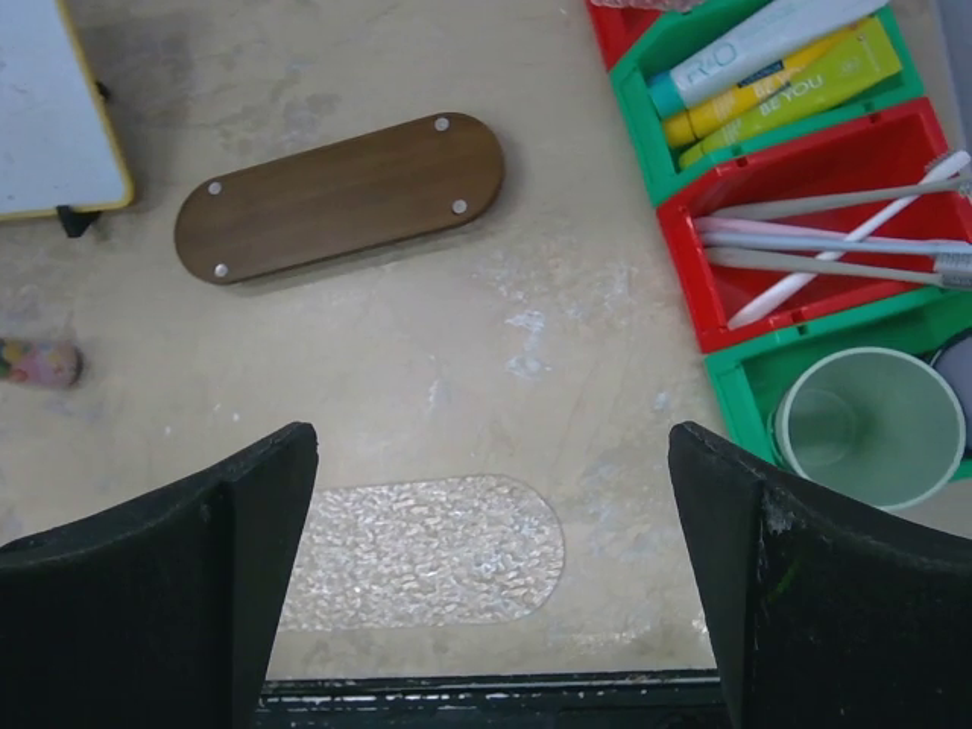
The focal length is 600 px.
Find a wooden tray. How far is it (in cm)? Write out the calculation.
Pixel: (422, 175)
Edges: (176, 244), (502, 155)
Apparent size = sqrt((502 - 176)^2 + (244 - 155)^2) = 338 px
True size ≈ 30.7 cm
Depth = focal length * true size / apparent size = 600 * 30.7 / 338 = 54.5 cm
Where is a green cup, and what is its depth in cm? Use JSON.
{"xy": [869, 426], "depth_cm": 40.7}
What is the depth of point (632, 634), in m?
0.462
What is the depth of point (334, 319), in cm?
53.4
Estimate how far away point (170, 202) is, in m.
0.579
